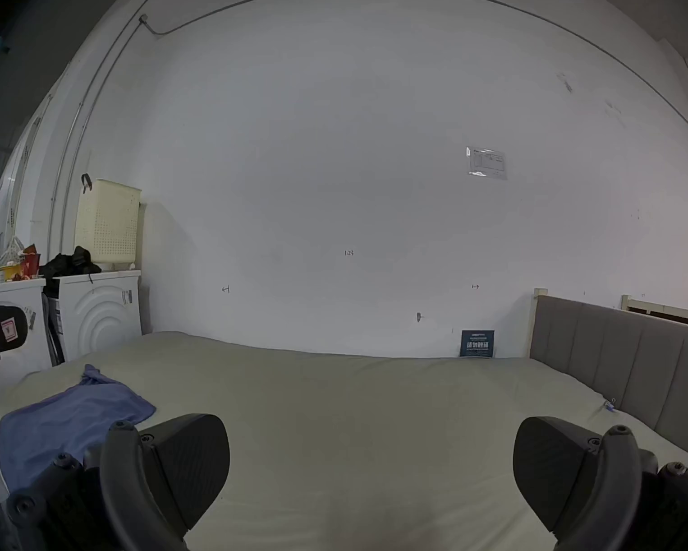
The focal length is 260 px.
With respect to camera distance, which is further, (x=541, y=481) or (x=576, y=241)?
(x=576, y=241)

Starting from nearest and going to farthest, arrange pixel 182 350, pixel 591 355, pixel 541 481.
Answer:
1. pixel 541 481
2. pixel 591 355
3. pixel 182 350

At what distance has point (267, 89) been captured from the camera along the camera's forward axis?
1220mm

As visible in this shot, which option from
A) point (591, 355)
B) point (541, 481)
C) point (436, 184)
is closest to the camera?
point (541, 481)

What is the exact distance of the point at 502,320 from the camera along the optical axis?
109.0 cm

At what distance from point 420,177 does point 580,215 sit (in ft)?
3.226

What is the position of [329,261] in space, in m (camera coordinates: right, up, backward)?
(-0.066, 0.063, -1.190)

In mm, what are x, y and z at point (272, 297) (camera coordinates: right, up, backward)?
(-352, -105, -1227)

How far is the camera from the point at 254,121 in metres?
1.230

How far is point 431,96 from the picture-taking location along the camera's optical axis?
1112mm

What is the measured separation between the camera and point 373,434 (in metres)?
0.522

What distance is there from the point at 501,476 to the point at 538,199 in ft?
4.285

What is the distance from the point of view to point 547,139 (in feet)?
3.373

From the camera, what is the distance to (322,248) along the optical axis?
3.915 ft

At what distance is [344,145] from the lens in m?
1.173

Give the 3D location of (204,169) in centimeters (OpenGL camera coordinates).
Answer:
(-80.8, 61.1, -127.1)

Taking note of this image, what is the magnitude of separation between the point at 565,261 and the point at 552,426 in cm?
149.8

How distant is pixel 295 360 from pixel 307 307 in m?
0.272

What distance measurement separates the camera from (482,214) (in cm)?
109.8

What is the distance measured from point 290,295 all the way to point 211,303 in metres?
0.464

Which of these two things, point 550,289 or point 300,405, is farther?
point 550,289

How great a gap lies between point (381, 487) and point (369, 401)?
0.331m

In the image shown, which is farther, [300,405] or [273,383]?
[273,383]
